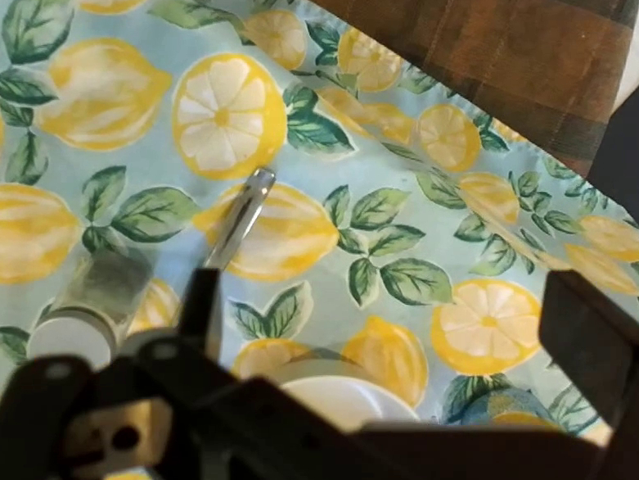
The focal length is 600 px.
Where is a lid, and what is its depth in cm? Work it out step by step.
Position in the image: (71, 333)
Edges: (33, 330), (112, 344)
Span in the image = √((112 − 33)² + (344 − 330)²) = 80 px
True span ≈ 3.9 cm
Distance from the camera = focal length × true span ÷ span in the image = 600 × 3.9 ÷ 80 = 29.2 cm
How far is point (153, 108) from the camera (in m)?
0.373
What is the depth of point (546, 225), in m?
0.659
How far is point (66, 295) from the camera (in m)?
0.325
